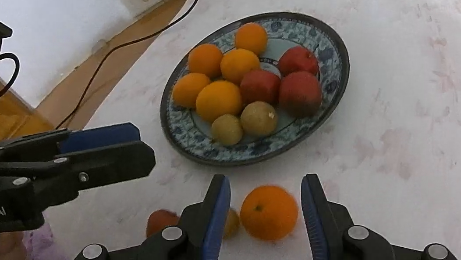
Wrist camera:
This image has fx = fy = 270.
Edge to edge, the yellow-green fruit at 226,129 spans 2.4 centimetres.
A string stretched from the yellow-green fruit at 226,129 to the blue patterned plate at 187,131 would measure 5.1 centimetres.
The physical width of the red fruit at 299,94 comes out to 3.0 centimetres.
